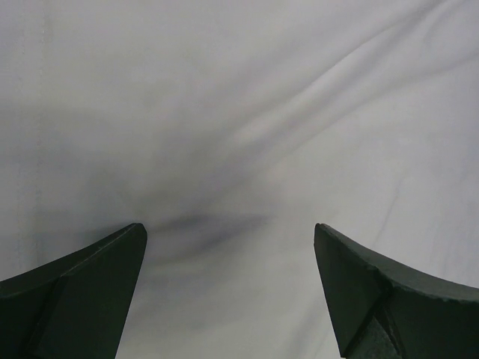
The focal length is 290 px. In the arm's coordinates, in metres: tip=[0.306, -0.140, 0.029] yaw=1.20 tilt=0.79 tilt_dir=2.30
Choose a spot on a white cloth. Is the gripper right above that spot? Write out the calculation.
White cloth: at (227, 125)
Going straight down, the gripper lands at: (212, 218)
Error right in the image ~ 0.008 m
Error up in the image ~ 0.053 m
Image right, in the arm's axes = (cos(yaw), sin(yaw)) = (cos(1.20), sin(1.20)) = (0.362, 0.932)
Image up, in the arm's axes = (-sin(yaw), cos(yaw)) = (-0.932, 0.362)
Move = error right * image right + error up * image up = 0.008 * (0.362, 0.932) + 0.053 * (-0.932, 0.362) = (-0.046, 0.027) m
New position = tip + move = (0.306, -0.140) + (-0.046, 0.027) = (0.260, -0.113) m
Distance to move = sqrt((-0.046)**2 + 0.027**2) = 0.053 m
Lined up (within 0.02 m)? 0.053 >= 0.02, so no
